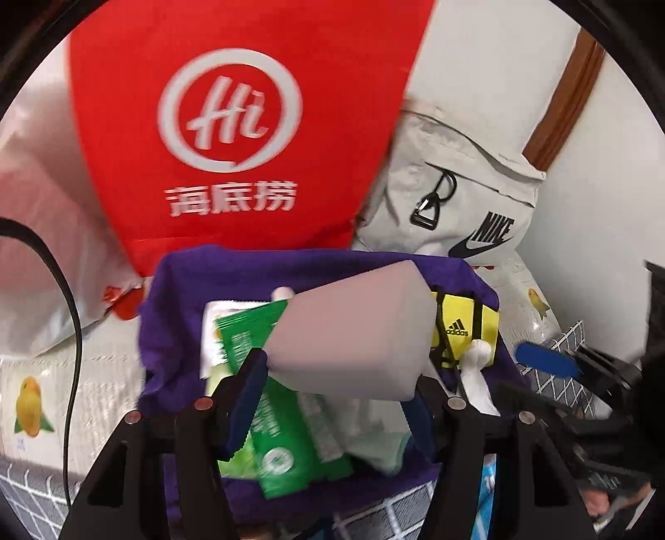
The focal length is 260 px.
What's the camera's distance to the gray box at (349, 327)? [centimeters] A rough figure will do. 9 cm
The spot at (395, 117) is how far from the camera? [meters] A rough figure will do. 0.14 m
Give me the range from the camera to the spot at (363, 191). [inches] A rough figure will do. 8 in
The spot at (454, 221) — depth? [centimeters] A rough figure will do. 24 cm
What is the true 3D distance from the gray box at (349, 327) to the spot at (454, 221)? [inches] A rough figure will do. 9 in
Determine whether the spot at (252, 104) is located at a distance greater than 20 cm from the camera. no
